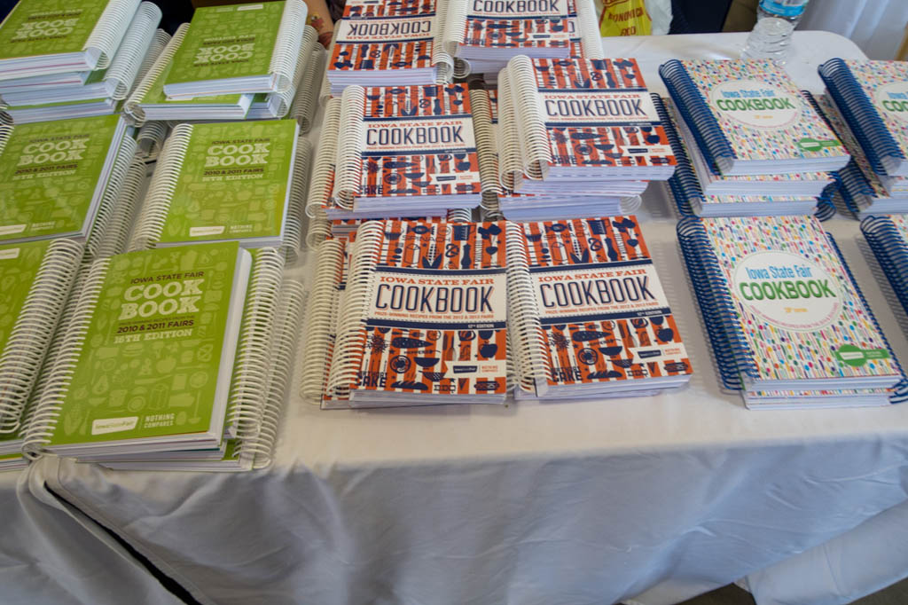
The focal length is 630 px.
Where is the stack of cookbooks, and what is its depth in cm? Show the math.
Pixel: (786, 314)
Edge pixels: (692, 216), (873, 404)
Span in the image = √((873 - 692)² + (404 - 216)²) = 261 px
True span ≈ 24.5 cm
Distance = focal length × true span / span in the image = 630 × 24.5 / 261 = 59.1 cm
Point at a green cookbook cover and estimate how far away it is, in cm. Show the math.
Pixel: (154, 346)
Edge pixels: (90, 443), (223, 242)
Span in the image = √((223 - 90)² + (443 - 242)²) = 241 px
True span ≈ 21.1 cm
Distance = focal length × true span / span in the image = 630 × 21.1 / 241 = 55.2 cm
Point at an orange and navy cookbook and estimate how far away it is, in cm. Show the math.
Pixel: (423, 316)
Edge pixels: (381, 405), (465, 223)
Span in the image = √((465 - 381)² + (405 - 223)²) = 200 px
True span ≈ 18.4 cm
Distance = focal length × true span / span in the image = 630 × 18.4 / 200 = 58.0 cm
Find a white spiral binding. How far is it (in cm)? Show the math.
Pixel: (64, 365)
Edge pixels: (29, 457), (104, 259)
Span in the image = √((104 - 29)² + (457 - 259)²) = 212 px
True span ≈ 18.3 cm
Distance = focal length × true span / span in the image = 630 × 18.3 / 212 = 54.4 cm
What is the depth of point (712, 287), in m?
0.61
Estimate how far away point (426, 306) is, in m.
0.58
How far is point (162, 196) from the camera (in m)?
0.67
